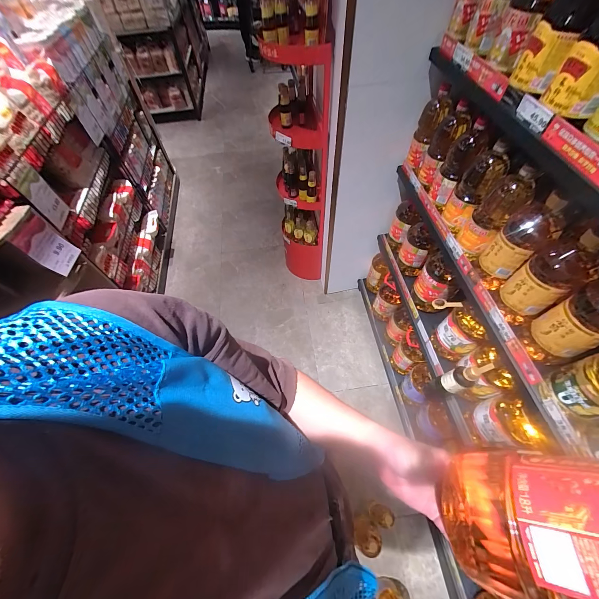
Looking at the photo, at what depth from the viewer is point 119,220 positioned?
5.186 ft

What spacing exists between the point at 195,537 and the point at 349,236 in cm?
159.5

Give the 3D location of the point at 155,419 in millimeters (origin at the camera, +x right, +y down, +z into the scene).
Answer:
(-114, 95, 211)

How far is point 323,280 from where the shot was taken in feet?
6.017

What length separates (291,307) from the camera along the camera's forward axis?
1.803m

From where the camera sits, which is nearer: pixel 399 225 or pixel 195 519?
pixel 195 519

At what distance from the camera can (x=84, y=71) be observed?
1514 mm

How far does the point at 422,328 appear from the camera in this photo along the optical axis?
3.700ft

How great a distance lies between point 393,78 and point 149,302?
3.478 feet

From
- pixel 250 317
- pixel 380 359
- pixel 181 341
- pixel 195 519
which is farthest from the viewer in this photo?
pixel 250 317

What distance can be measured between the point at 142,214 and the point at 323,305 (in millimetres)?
1418

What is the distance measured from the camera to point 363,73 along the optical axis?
815mm

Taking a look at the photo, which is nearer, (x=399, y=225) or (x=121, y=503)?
(x=121, y=503)

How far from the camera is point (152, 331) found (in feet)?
0.845

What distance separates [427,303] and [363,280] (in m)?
0.634

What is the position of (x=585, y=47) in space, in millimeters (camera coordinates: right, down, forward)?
(462, -407, 430)

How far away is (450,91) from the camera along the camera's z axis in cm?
81.1

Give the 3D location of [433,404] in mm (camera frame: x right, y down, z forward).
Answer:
(588, 464, 1171)

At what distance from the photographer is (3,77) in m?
1.094

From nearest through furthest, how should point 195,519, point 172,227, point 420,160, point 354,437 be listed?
point 195,519
point 354,437
point 420,160
point 172,227

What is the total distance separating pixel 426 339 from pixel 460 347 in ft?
0.536

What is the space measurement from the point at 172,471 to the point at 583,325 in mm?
768
